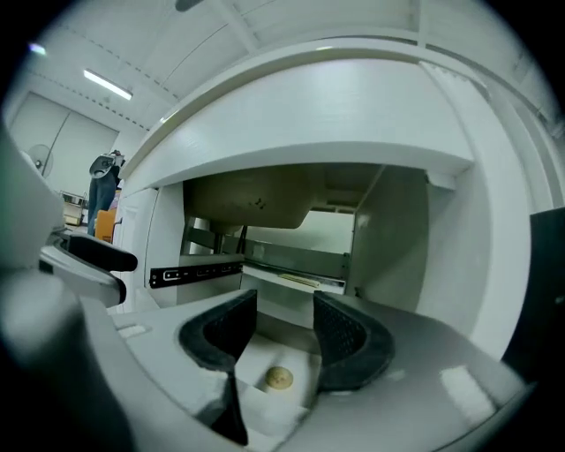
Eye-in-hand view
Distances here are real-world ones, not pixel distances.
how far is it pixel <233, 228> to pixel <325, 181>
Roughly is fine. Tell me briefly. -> Around 303 millimeters.
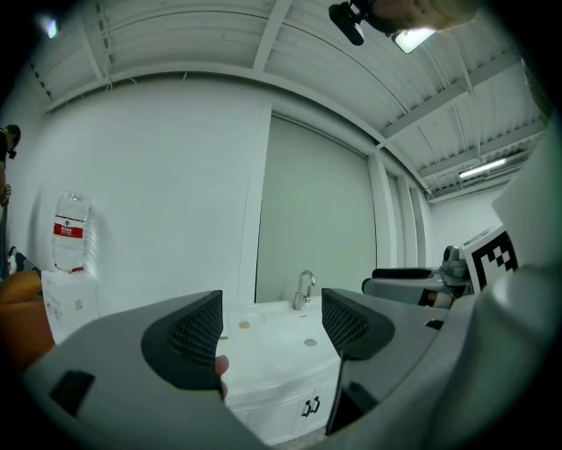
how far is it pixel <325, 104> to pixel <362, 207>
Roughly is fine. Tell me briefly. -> Around 1264 millimeters.
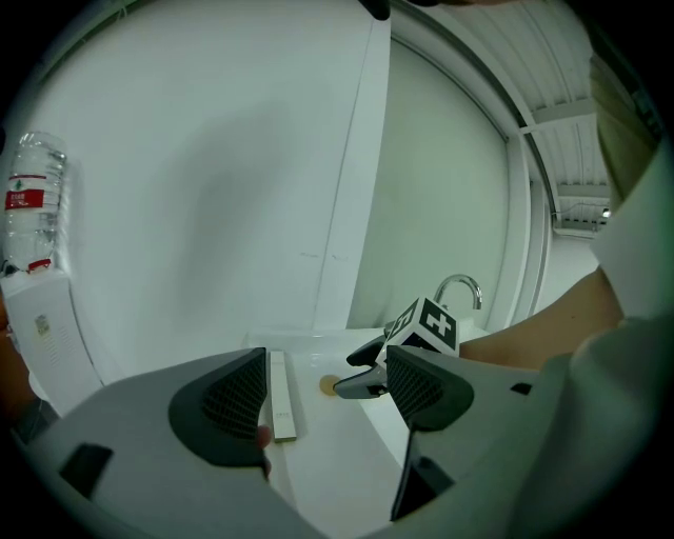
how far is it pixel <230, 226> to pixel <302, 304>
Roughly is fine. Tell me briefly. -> Around 239 millimeters.
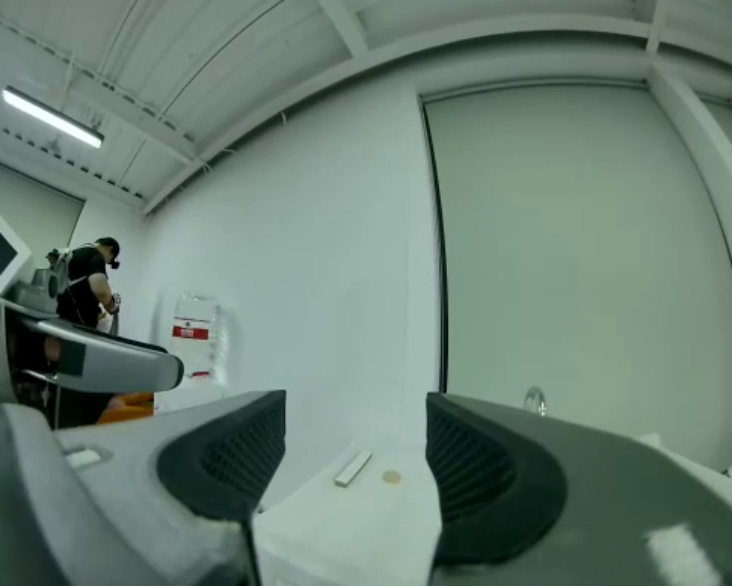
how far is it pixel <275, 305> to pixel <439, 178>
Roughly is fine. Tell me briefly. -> Around 969 millimeters.
